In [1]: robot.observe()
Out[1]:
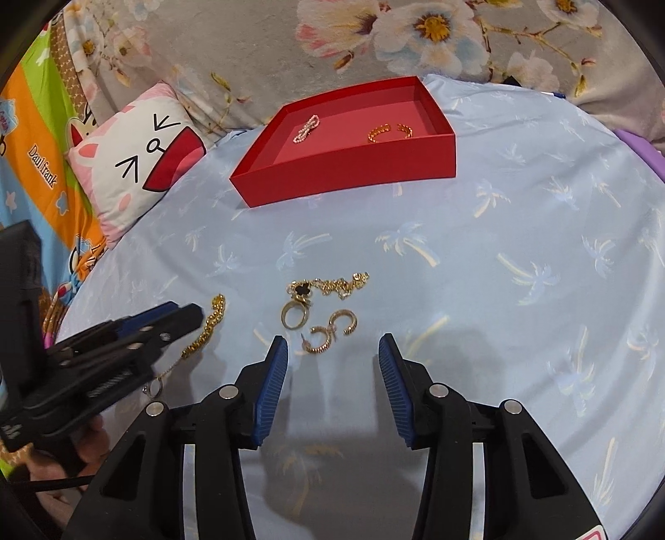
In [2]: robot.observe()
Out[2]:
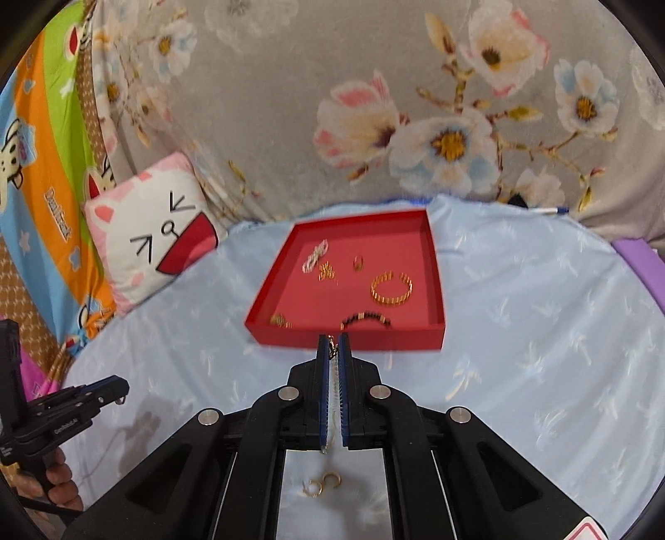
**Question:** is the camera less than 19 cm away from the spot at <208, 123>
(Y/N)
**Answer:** N

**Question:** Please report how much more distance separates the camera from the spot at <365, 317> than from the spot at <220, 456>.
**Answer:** approximately 27.7 cm

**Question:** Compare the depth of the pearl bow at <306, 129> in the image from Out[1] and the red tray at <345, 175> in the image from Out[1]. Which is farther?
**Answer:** the pearl bow

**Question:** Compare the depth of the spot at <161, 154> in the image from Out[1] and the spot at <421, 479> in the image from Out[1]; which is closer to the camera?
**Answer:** the spot at <421, 479> in the image from Out[1]

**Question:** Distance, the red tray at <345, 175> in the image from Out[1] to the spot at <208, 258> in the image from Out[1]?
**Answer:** approximately 16.8 cm

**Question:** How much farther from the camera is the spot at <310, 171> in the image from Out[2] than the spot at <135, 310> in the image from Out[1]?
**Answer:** 28.4 cm

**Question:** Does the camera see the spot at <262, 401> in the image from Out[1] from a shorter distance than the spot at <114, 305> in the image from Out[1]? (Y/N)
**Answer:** Y

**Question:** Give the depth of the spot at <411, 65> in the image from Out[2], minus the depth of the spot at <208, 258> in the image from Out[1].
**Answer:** 4.3 cm

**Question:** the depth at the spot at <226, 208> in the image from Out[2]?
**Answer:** approximately 66.4 cm

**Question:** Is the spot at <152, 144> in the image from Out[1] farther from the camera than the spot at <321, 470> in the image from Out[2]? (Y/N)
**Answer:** Y

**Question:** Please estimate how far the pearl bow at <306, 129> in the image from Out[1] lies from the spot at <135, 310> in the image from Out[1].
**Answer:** approximately 36.6 cm

